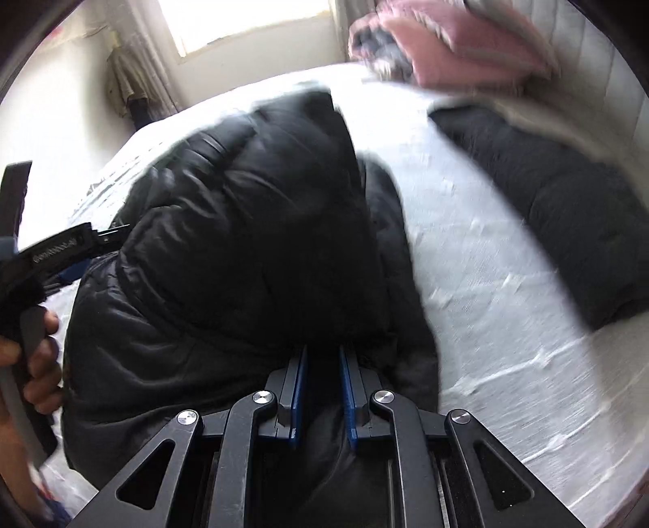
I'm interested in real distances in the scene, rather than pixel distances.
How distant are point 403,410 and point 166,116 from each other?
2.65 m

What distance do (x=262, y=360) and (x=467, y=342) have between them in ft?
0.47

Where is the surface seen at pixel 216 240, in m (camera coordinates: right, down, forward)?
(-0.047, -0.018, 0.097)

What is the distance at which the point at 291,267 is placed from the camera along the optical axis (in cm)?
10.5

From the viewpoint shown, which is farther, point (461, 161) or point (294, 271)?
point (461, 161)

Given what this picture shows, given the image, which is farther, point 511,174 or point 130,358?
point 511,174

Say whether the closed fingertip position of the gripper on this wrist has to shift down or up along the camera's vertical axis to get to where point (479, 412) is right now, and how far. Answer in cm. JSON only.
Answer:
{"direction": "down", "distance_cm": 5.1}

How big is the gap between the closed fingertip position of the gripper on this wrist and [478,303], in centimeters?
13.3

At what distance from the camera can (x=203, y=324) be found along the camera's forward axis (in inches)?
4.17

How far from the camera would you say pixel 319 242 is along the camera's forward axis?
0.10 metres

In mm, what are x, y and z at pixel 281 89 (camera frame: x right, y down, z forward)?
(-164, -724, 704)

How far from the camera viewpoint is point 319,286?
0.353ft

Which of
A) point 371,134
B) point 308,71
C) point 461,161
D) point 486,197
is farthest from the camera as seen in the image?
point 308,71

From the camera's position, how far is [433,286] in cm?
18.9

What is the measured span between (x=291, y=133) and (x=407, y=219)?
164mm

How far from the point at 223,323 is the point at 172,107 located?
255.3 centimetres

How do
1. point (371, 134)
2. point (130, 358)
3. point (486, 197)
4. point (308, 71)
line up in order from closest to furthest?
point (130, 358) → point (486, 197) → point (371, 134) → point (308, 71)

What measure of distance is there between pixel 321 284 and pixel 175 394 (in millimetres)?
91

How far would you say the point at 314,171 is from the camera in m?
0.10

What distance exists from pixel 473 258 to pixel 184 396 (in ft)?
0.79

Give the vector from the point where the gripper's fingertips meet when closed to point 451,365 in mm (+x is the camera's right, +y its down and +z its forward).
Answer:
(88, 21, 21)

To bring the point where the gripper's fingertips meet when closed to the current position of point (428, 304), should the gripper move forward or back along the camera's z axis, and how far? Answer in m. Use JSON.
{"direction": "forward", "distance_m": 0.051}

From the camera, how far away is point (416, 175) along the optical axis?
279mm

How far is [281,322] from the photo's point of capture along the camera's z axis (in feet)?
0.36

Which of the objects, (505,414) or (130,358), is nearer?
(130,358)

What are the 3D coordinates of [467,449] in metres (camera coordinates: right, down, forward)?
(0.038, 0.045, 0.047)

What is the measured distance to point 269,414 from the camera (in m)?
0.07
